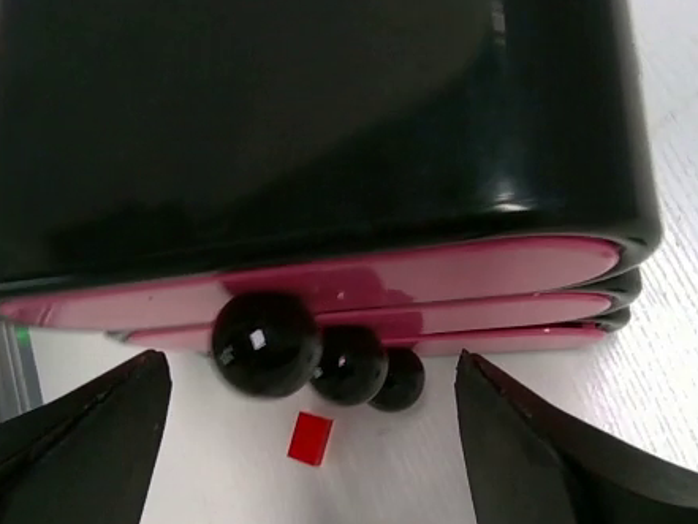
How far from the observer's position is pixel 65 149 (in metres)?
0.164

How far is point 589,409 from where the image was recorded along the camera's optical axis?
27.4 cm

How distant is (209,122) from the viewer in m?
0.149

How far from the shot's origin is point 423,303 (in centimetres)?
18.3

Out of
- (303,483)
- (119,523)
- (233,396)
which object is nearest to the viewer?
(119,523)

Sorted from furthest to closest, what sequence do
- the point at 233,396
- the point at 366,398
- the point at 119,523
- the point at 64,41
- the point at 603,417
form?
1. the point at 233,396
2. the point at 603,417
3. the point at 366,398
4. the point at 64,41
5. the point at 119,523

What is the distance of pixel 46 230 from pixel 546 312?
150 millimetres

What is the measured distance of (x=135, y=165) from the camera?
15.4 centimetres

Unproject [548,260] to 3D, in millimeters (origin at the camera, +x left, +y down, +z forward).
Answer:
(-44, 0, 138)

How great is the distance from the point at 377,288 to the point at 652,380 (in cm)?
17.0

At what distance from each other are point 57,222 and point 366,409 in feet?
0.630

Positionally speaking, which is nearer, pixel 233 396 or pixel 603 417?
pixel 603 417

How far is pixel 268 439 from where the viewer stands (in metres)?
0.324

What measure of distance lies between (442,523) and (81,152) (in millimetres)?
224

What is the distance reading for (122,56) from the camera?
0.165 meters

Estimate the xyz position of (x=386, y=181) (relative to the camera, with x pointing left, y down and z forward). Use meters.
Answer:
(-0.008, -0.016, 0.129)

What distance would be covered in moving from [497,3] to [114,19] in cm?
10.2

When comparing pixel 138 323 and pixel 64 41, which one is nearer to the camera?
pixel 64 41

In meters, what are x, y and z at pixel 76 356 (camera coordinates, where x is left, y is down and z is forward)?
(0.172, 0.060, 0.383)

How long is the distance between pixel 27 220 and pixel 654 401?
0.251 m

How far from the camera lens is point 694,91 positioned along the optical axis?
11.48 inches

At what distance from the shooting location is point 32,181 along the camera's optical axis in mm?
166
